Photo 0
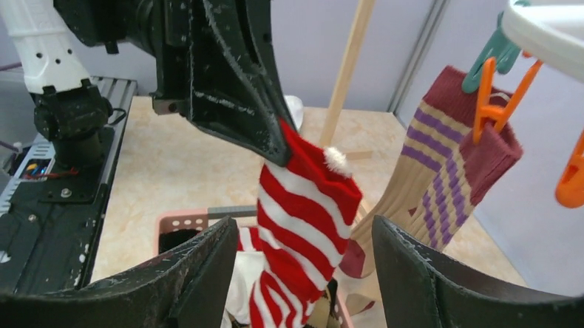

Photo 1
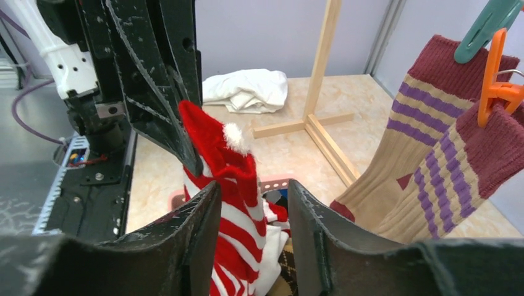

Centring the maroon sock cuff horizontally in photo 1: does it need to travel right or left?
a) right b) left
b
